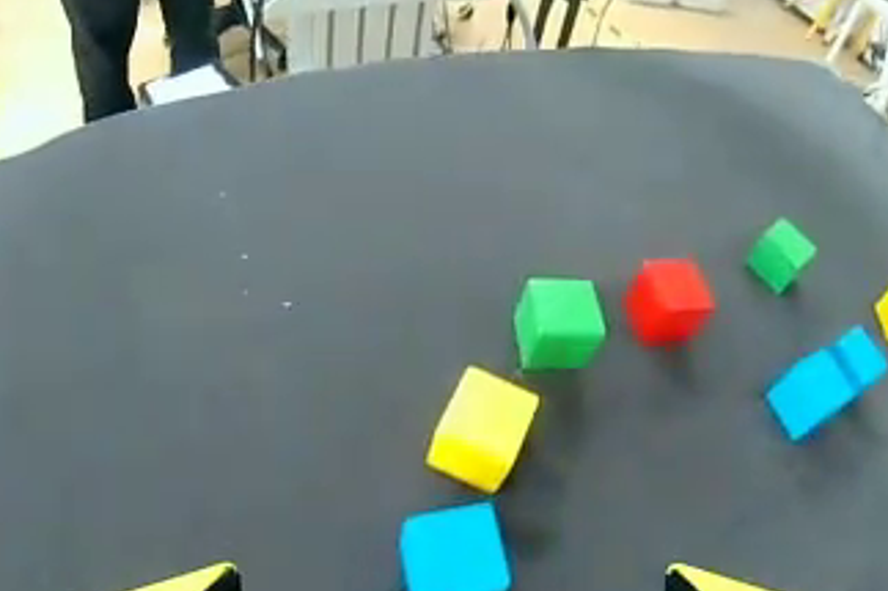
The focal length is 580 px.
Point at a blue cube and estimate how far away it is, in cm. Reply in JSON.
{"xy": [452, 548], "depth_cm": 18.0}
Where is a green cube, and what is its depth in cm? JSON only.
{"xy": [556, 322], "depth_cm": 23.9}
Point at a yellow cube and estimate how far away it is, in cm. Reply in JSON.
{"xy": [490, 416], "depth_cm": 20.7}
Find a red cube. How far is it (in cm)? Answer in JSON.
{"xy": [666, 295], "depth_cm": 25.9}
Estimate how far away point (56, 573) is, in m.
0.174
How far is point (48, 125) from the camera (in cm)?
117.5
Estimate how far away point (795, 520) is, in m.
0.235
